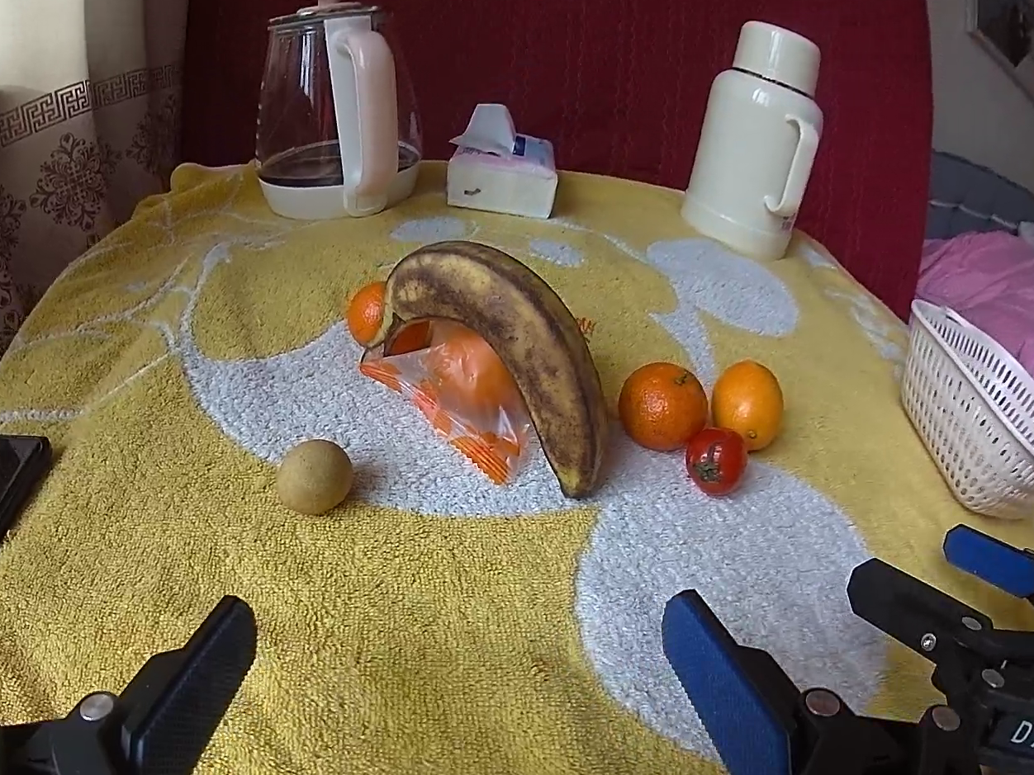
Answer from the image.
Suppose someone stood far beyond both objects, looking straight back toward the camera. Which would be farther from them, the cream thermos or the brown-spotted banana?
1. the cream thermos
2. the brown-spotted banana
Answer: 2
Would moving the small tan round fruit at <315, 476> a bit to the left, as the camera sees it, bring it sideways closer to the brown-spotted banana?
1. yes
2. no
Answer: 2
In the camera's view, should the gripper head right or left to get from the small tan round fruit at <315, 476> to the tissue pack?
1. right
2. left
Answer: 1
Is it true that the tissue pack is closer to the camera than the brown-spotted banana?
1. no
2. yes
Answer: 1
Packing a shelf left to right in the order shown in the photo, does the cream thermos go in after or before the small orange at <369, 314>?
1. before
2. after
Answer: 2
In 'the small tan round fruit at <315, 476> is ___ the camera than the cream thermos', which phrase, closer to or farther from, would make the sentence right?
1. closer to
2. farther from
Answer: 1
